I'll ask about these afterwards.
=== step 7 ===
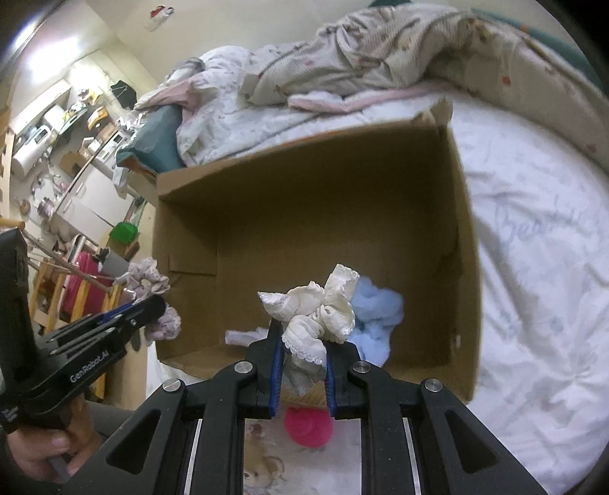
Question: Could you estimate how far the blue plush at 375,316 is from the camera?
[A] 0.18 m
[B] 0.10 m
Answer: A

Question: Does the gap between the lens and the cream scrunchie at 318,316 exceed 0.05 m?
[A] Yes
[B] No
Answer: A

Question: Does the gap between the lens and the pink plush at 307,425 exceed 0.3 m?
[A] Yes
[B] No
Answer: B

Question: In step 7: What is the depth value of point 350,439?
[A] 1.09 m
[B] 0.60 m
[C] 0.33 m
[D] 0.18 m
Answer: D

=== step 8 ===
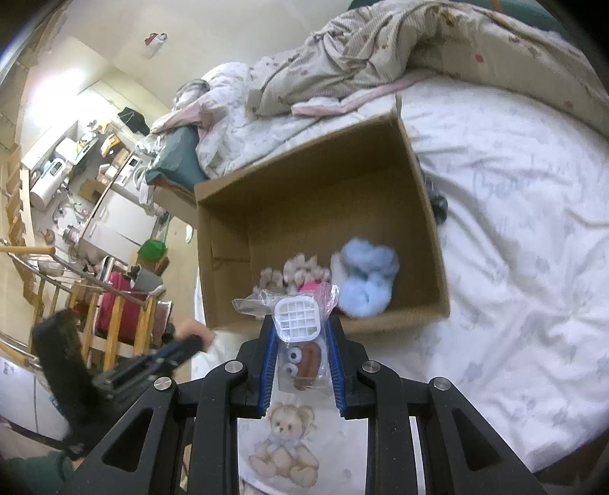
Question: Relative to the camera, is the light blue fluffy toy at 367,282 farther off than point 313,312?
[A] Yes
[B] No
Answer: A

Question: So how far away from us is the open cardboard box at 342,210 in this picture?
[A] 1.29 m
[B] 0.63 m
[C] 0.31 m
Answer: C

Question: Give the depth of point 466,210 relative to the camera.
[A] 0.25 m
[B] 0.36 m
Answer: A

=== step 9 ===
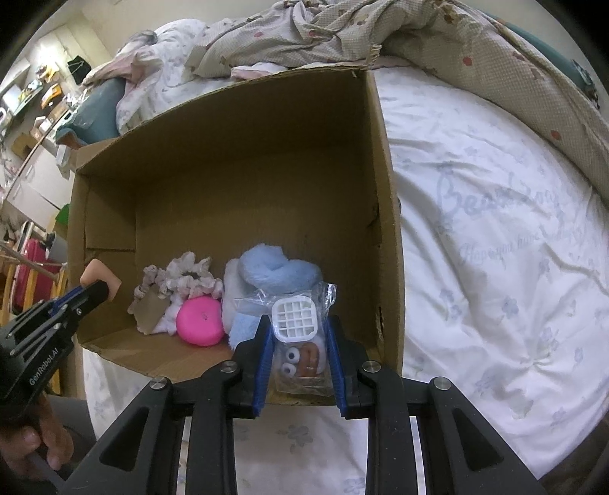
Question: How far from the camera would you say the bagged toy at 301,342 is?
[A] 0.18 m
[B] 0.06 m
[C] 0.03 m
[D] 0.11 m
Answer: D

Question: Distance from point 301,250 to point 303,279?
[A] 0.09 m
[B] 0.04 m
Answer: B

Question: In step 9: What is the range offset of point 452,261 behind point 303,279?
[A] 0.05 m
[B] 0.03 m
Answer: B

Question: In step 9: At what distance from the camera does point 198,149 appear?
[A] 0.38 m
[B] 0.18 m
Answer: B

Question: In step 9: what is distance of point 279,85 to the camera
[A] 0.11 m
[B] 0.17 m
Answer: A

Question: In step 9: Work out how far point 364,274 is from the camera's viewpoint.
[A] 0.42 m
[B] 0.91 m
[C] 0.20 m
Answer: C

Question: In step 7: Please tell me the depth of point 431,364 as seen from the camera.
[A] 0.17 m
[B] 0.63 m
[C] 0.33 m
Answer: A

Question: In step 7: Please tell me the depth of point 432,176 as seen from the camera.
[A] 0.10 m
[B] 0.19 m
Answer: B

